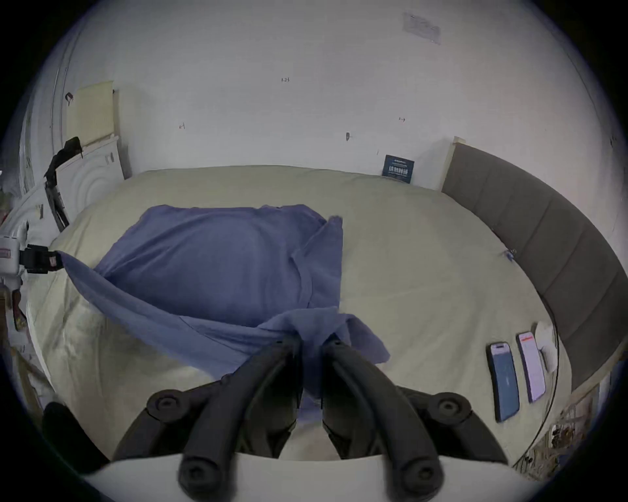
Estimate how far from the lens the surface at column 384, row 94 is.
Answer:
0.662 m from the camera.
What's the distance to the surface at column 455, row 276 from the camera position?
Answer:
Estimated at 0.322 m.
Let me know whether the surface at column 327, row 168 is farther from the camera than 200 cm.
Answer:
No.
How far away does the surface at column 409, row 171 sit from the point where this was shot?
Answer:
Roughly 0.903 m.
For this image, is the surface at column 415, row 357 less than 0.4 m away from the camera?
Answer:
Yes.
